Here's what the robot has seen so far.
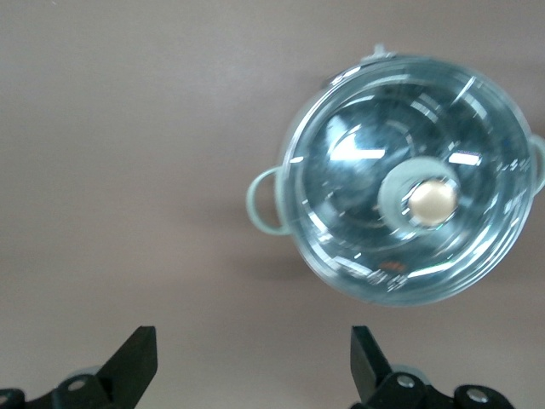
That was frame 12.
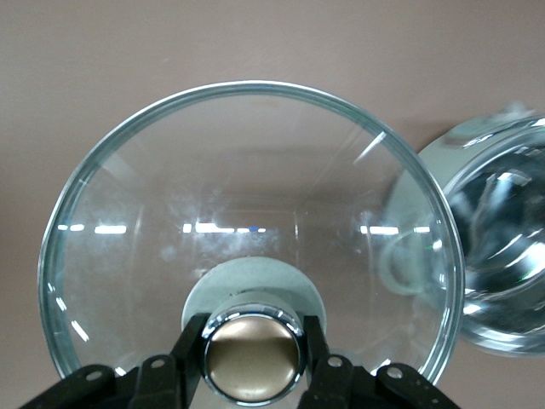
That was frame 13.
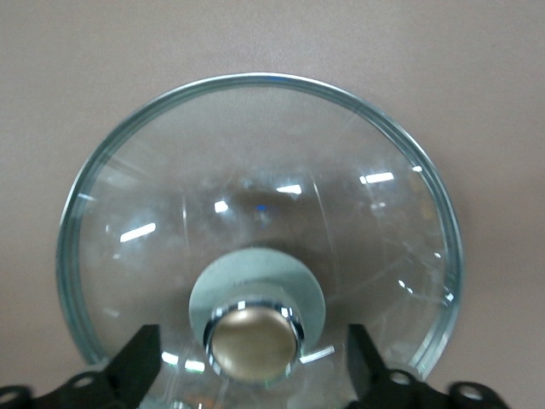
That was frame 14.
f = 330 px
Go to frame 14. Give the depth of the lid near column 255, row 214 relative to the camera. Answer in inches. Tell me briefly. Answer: The depth is 7.6in.
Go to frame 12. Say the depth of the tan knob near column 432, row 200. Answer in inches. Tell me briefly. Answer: Close to 10.3in.
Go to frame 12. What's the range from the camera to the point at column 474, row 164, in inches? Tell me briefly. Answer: Roughly 13.7in.
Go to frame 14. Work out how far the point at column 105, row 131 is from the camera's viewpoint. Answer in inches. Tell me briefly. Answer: Looks like 7.2in.
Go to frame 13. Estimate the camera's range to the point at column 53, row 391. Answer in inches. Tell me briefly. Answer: The camera is 3.9in from the point at column 53, row 391.
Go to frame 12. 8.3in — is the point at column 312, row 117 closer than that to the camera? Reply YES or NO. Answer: NO
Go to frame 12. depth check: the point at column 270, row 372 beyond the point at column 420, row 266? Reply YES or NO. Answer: YES
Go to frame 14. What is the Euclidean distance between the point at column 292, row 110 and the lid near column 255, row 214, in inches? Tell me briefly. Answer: Best guess: 2.4in.
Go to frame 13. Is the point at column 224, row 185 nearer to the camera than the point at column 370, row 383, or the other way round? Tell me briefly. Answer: The point at column 370, row 383 is closer to the camera.
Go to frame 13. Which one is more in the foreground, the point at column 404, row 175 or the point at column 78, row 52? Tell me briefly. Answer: The nearer one is the point at column 404, row 175.
